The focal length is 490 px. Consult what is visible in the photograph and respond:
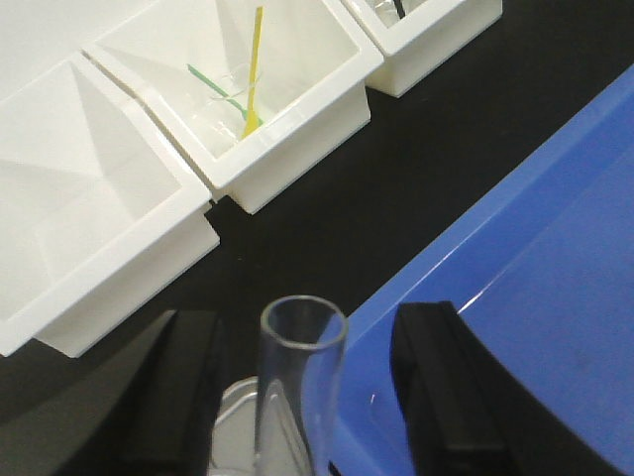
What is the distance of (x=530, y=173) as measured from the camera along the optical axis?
26.2cm

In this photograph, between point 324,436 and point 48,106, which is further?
point 48,106

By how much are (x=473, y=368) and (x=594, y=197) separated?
0.223 metres

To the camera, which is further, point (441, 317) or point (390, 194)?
point (390, 194)

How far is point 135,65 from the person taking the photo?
18.30 inches

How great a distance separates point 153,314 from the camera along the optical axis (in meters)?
0.342

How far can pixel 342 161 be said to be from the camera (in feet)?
1.248

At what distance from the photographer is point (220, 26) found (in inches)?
19.45

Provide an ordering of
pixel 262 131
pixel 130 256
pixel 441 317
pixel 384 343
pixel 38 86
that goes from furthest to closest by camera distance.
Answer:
pixel 38 86, pixel 262 131, pixel 130 256, pixel 384 343, pixel 441 317

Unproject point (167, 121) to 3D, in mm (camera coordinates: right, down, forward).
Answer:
(-90, -63, 319)

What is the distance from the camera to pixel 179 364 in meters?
0.093

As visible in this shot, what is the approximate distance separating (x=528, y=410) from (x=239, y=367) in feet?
0.751

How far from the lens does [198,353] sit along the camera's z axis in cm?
9.5

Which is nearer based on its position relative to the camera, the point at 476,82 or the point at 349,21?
the point at 349,21

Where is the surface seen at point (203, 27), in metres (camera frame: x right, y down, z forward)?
(-0.102, -0.189, 0.487)

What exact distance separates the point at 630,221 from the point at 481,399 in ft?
0.729

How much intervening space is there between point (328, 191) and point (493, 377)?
0.918 ft

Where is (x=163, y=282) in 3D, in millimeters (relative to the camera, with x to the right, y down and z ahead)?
(-103, 47, 352)

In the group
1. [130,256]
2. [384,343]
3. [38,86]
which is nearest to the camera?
[384,343]

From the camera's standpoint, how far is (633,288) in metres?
0.233

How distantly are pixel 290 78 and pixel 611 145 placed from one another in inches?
10.15

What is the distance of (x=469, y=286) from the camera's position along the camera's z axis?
25.4 centimetres

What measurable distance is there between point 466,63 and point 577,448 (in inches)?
15.15
